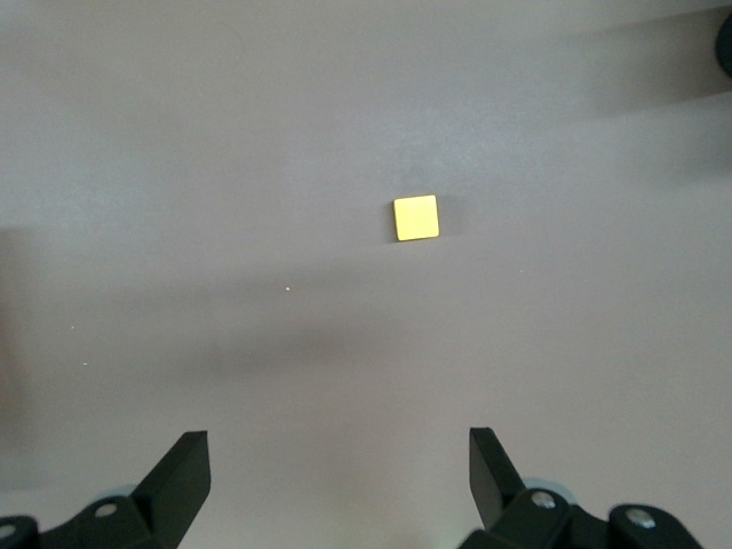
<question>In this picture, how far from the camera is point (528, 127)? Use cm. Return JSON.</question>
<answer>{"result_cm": 55.4}</answer>
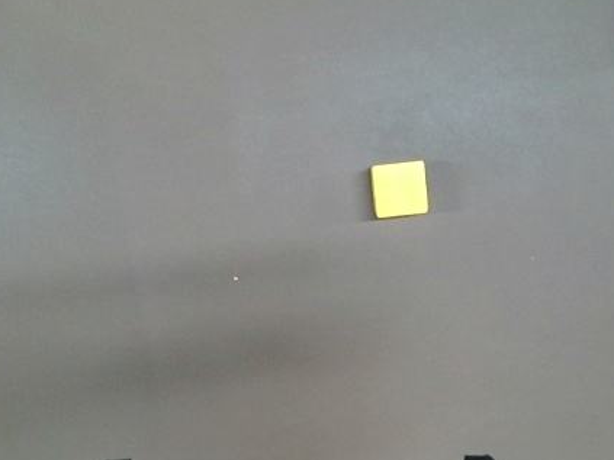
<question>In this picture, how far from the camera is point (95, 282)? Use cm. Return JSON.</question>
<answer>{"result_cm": 61.4}</answer>
